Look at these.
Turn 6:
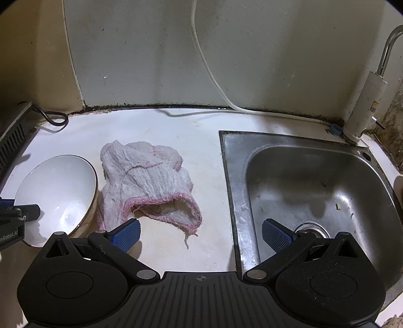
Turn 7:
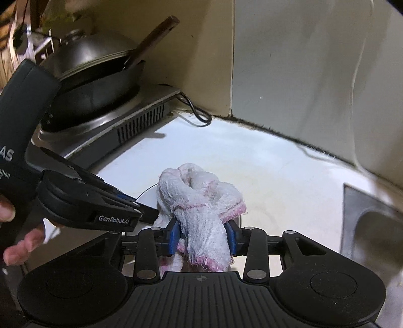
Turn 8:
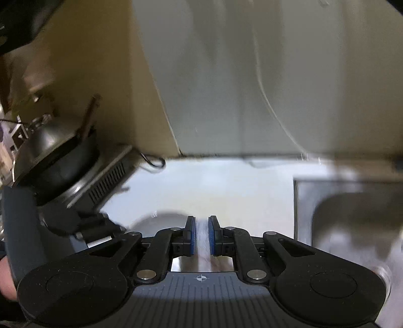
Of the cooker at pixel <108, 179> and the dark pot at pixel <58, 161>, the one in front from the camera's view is the dark pot.
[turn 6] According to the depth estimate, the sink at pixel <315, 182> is 41 centimeters from the camera.
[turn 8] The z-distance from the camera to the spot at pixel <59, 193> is 35 centimeters.
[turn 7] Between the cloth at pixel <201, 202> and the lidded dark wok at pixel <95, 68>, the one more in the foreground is the cloth.
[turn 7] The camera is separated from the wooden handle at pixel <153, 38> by 23 centimeters.
